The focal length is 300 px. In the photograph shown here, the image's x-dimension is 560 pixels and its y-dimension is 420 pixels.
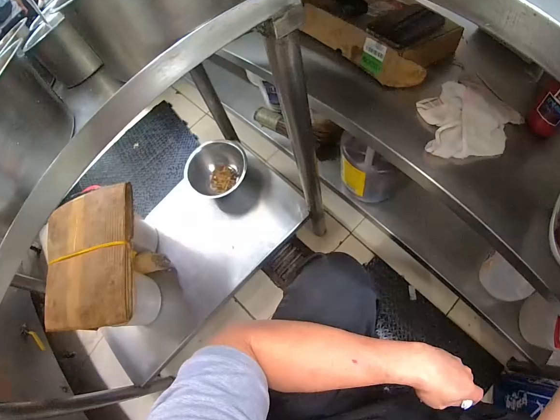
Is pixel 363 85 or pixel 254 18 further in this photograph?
pixel 363 85

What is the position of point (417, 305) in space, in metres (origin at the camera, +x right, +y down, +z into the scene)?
(0.407, 0.282, 0.787)

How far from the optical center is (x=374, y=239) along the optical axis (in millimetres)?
895

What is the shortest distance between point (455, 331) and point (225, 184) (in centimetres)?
80.1

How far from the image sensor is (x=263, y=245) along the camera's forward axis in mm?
743

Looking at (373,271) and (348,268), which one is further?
(373,271)

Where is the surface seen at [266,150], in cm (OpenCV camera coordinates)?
(-5.3, -22.5, 112.4)

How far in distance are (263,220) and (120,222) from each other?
1.197 ft

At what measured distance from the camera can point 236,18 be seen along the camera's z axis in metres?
0.206

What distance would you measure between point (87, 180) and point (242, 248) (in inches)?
40.15

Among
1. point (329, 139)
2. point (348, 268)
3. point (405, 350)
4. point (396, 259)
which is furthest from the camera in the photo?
point (396, 259)

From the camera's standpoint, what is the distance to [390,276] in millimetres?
833

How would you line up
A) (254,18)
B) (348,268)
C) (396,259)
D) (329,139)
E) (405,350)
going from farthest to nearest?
(396,259)
(329,139)
(348,268)
(405,350)
(254,18)

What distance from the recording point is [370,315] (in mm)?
371

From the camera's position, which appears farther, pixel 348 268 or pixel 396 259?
pixel 396 259

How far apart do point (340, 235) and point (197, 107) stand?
0.873 metres

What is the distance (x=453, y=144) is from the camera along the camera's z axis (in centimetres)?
38.8

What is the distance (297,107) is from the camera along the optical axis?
380 millimetres

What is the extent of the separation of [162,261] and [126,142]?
838 millimetres

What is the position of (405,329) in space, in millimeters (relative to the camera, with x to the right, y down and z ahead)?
(362, 350, 765)

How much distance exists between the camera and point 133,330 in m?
0.708

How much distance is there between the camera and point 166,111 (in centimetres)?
131.4

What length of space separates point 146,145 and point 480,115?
1245mm
